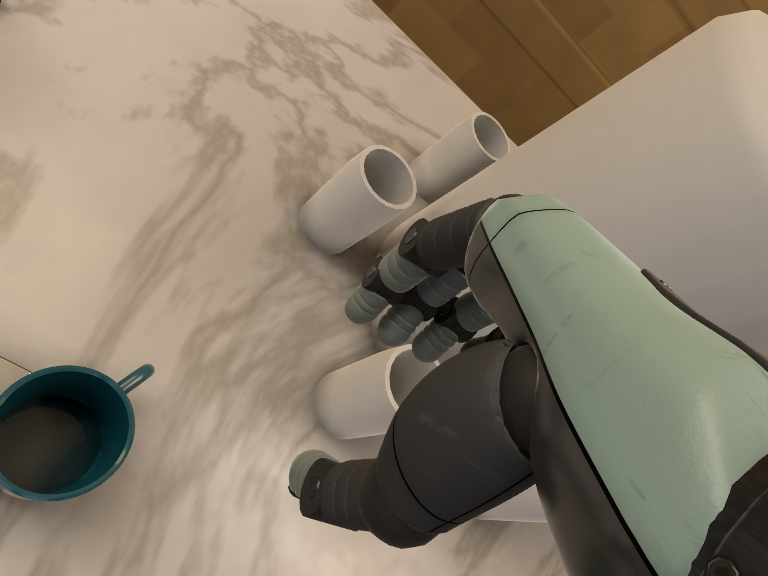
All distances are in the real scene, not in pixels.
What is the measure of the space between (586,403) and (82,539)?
1.500ft

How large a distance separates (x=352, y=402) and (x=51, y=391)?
0.818ft

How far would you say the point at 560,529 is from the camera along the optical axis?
82 millimetres

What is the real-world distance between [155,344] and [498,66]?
150.0cm

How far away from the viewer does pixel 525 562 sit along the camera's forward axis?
2.213ft

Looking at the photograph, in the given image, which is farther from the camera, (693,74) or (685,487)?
(693,74)

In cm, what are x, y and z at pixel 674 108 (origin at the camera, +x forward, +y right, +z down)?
(37.0, 20.5, -12.7)

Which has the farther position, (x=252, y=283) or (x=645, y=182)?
(x=252, y=283)

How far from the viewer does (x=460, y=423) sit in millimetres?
99

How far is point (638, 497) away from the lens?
0.069m

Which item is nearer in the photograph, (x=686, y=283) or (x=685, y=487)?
(x=685, y=487)

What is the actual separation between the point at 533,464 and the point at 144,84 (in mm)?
606

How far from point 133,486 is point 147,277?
0.188 meters

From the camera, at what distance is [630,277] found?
0.101m

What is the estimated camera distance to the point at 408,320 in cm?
21.0

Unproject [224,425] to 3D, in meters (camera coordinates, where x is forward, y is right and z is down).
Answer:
(0.500, -0.152, 0.131)

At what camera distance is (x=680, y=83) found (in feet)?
1.230

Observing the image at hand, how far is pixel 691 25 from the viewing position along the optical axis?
55.21 inches

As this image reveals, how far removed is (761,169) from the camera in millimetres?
324

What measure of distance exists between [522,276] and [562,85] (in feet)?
5.691

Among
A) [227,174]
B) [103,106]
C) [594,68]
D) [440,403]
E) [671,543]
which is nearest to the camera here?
[671,543]

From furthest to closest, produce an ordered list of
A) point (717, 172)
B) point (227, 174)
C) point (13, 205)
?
point (227, 174) → point (13, 205) → point (717, 172)

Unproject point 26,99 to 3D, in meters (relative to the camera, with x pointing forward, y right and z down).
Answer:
(0.486, -0.332, -0.175)
